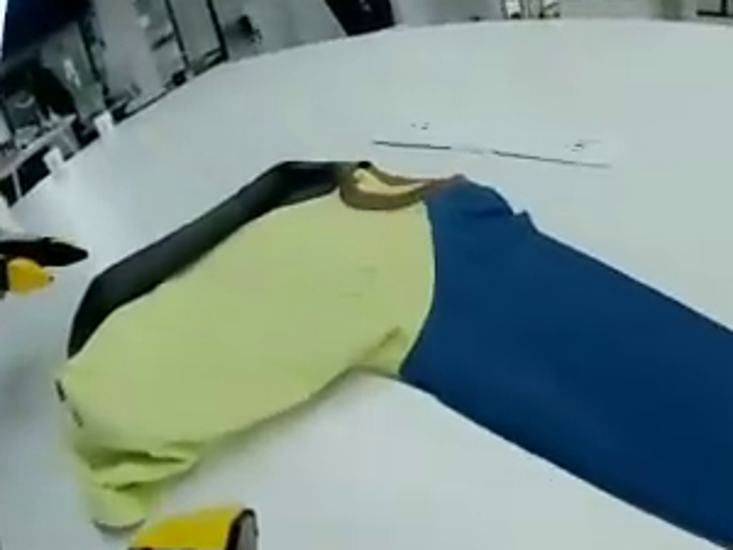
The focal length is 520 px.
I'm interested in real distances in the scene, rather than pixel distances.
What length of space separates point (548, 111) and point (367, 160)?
209mm

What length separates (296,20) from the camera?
325.1 cm

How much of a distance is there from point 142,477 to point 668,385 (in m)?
0.29

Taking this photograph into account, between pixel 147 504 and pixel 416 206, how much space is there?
30.5cm

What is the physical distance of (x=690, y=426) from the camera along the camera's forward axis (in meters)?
0.19

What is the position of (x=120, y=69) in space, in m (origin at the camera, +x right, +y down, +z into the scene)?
(-3.174, -2.366, 5.447)

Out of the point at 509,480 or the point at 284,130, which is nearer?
the point at 509,480

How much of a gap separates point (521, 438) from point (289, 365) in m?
0.15

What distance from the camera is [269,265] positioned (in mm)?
434

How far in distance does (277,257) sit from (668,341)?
1.036 ft

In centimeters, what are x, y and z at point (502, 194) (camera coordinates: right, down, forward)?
(10.4, -6.3, 38.6)

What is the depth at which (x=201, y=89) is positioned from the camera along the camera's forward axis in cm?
155.1

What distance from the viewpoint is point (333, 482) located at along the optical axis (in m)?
0.24

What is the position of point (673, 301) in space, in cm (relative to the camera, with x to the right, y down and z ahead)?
(17.0, 1.5, 25.2)

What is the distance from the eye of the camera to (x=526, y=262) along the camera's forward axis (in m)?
0.32

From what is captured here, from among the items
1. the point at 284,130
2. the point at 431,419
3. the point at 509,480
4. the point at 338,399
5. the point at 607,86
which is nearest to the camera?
the point at 509,480

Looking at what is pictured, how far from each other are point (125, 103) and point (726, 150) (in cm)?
648.5

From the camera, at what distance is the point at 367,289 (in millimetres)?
354

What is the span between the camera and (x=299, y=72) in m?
1.16

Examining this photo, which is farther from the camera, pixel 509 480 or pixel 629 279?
pixel 629 279

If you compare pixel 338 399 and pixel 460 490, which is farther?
pixel 338 399

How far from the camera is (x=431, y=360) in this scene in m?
0.28

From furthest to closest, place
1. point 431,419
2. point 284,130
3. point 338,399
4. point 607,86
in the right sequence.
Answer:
point 284,130 > point 607,86 > point 338,399 > point 431,419
